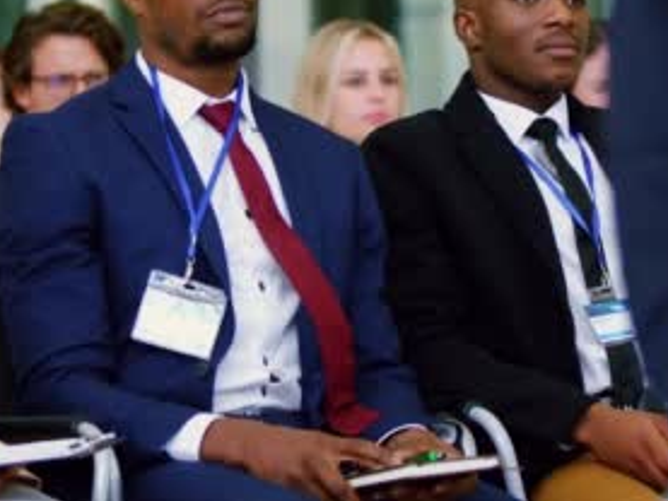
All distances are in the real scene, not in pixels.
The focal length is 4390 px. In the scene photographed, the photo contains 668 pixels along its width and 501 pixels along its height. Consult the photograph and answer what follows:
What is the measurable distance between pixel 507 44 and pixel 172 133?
1470 millimetres

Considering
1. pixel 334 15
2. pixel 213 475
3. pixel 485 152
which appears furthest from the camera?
pixel 334 15

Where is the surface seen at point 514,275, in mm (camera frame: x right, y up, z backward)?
(373, -52, -9053)

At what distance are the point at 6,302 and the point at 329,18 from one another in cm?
1009

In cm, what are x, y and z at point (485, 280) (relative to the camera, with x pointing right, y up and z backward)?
(31, -6, -904)

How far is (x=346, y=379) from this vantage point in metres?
8.52

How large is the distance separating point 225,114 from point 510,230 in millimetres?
775

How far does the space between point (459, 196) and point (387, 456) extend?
132cm

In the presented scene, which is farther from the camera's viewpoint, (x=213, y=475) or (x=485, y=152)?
(x=485, y=152)

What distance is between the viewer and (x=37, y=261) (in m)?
8.16

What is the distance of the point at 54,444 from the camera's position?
7259 mm

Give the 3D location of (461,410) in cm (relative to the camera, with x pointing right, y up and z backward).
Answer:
(26, -32, -881)

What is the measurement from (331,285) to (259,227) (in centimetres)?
22

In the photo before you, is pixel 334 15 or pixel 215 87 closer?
pixel 215 87

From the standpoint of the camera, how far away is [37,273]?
322 inches

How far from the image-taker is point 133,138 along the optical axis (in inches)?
330

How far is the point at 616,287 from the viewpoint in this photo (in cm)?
920

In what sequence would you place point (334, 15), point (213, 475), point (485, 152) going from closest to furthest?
point (213, 475), point (485, 152), point (334, 15)

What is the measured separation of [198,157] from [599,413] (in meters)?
0.95

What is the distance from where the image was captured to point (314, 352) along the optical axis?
333 inches

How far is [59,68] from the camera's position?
12.0 meters

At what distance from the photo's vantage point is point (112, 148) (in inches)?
329
